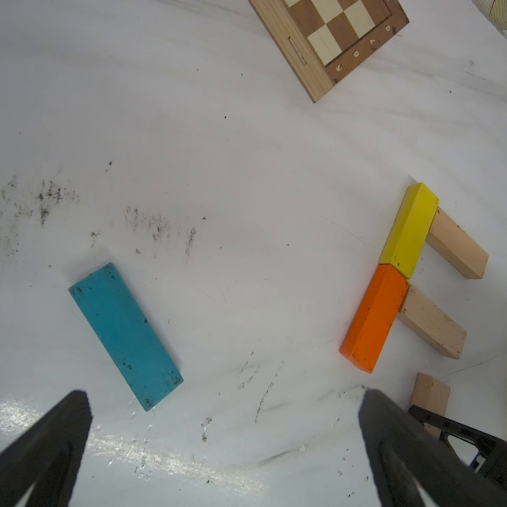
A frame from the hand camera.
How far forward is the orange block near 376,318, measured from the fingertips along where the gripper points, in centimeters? 13.5
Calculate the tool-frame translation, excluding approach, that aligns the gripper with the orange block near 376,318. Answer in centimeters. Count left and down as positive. [-13.2, 7.8]
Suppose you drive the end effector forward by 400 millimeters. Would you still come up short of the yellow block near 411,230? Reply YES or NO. NO
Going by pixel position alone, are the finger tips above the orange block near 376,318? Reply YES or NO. NO
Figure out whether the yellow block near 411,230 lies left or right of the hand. right
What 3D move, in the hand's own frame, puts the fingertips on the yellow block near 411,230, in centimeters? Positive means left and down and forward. [-17.7, 2.2, 18.8]
